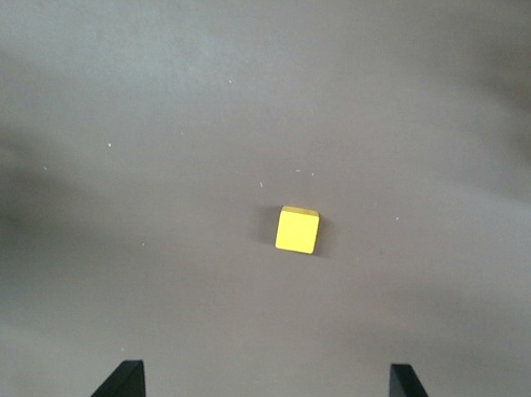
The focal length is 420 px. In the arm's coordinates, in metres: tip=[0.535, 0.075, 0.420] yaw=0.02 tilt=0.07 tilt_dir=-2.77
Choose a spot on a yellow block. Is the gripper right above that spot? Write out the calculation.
Yellow block: pixel (297, 228)
Going straight down, the gripper lands at: (307, 227)
Offset right in the picture: about -0.012 m
Offset up in the picture: about -0.002 m
Picture right, in the arm's axes = (cos(yaw), sin(yaw)) = (cos(0.02), sin(0.02)) = (1.000, 0.020)
Picture up, in the arm's axes = (-sin(yaw), cos(yaw)) = (-0.020, 1.000)
Move = offset right * picture right + offset up * picture up = -0.012 * (1.000, 0.020) + (-0.002) * (-0.020, 1.000) = (-0.012, -0.002) m
Target = tip + move = (0.535, 0.075) + (-0.012, -0.002) = (0.523, 0.073) m
Distance to move = sqrt((-0.012)^2 + (-0.002)^2) = 0.012 m
Lined up (within 0.02 m)? 0.012 < 0.02, so yes
